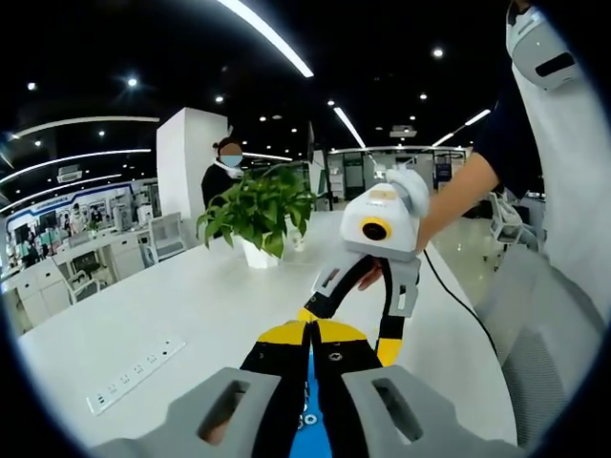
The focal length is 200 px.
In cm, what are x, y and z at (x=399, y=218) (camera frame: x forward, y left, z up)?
(15.7, -7.5, 0.9)

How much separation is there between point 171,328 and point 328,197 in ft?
6.037

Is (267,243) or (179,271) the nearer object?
(267,243)

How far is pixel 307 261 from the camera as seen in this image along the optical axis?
704 millimetres

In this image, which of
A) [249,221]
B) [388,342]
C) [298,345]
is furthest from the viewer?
[249,221]

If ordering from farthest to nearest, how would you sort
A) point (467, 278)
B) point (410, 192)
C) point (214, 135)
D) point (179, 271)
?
point (214, 135) → point (467, 278) → point (179, 271) → point (410, 192)

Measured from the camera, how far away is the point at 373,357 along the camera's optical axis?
2.51 inches

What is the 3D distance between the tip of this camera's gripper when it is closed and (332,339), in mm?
35

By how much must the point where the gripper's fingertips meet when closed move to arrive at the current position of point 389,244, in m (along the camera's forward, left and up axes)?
(0.059, -0.069, 0.045)

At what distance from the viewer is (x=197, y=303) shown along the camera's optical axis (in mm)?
456

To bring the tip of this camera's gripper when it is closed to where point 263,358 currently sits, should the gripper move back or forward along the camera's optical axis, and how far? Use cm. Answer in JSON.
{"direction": "back", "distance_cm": 4.9}

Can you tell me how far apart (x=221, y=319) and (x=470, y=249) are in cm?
352.0

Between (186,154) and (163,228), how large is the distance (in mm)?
1280

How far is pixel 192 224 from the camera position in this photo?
8.829ft

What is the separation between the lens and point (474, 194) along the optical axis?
217mm

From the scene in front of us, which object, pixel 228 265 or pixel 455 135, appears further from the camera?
pixel 455 135

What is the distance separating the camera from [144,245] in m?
1.927

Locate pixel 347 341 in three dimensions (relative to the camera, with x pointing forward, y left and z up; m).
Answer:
(0.079, -0.017, -0.050)

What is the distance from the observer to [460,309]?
0.319 meters

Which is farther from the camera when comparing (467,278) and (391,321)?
(467,278)

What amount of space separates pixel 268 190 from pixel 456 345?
622 millimetres

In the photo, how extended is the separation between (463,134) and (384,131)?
2.542 metres

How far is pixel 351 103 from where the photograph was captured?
3588mm

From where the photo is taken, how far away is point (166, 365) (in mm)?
232

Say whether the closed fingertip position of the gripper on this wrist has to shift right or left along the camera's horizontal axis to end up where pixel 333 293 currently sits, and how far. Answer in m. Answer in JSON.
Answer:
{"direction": "right", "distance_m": 0.021}

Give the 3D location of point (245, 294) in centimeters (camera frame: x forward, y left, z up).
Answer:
(50.9, 17.2, -17.5)

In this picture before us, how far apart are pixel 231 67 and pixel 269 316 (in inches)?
121.43
